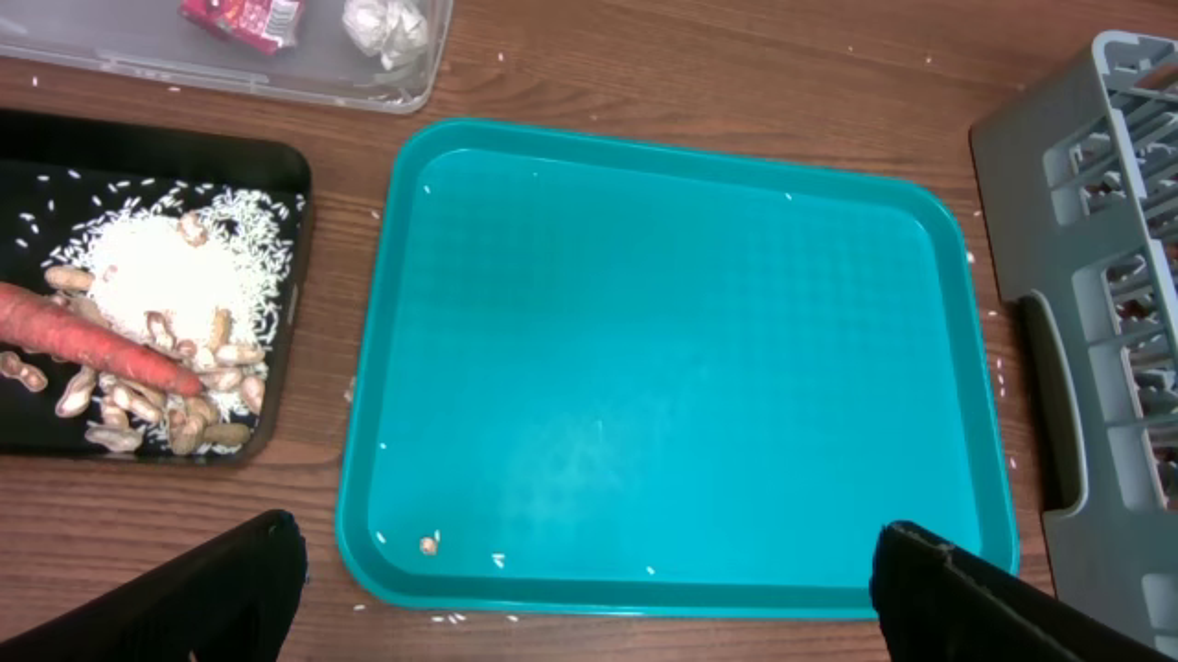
The width of the teal serving tray @ 672,383 is 41 cm.
A string stretched from the teal serving tray @ 672,383 to the black tray @ 50,146 would measure 39 cm.
Of the dish rack and the black tray @ 50,146, the shallower in depth is the black tray.
